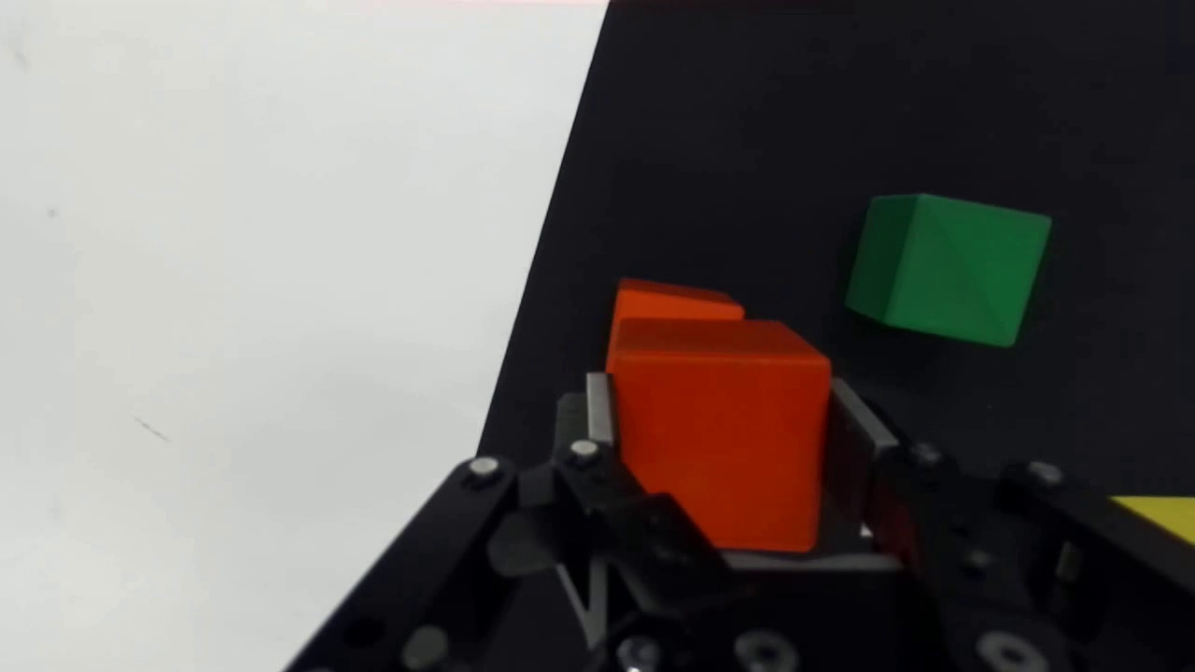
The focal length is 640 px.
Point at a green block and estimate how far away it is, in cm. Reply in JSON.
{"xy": [948, 258], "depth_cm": 23.7}
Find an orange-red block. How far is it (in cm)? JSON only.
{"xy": [720, 381], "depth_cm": 15.8}
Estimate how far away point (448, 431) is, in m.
0.317
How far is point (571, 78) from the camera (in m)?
0.284
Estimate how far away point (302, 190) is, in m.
0.300
